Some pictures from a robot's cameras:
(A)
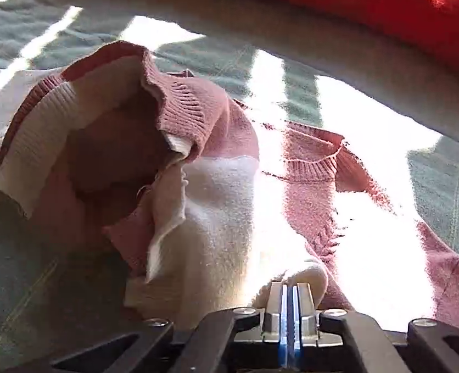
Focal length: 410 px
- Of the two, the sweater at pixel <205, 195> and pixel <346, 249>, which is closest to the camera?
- The sweater at pixel <205, 195>
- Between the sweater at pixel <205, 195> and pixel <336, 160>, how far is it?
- 7.4 inches
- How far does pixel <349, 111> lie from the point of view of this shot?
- 18.6 inches
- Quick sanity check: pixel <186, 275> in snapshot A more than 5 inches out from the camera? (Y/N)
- Y
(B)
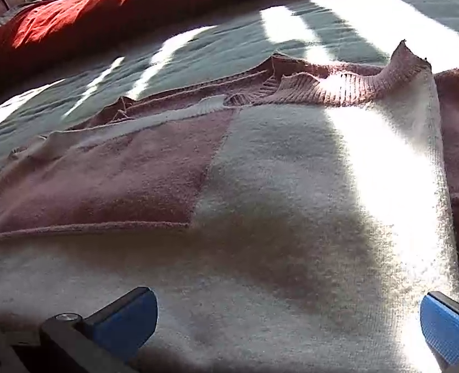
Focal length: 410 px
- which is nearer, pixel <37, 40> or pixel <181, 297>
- Pixel <181, 297>
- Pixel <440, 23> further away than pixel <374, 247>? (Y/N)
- Y
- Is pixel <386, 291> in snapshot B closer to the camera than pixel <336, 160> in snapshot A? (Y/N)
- Y
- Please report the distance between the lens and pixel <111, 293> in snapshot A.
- 12.2 inches
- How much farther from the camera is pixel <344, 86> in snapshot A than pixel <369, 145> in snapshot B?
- 10.7 inches
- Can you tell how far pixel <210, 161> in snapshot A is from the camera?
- 10.5 inches
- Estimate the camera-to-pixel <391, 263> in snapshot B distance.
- 6.4 inches
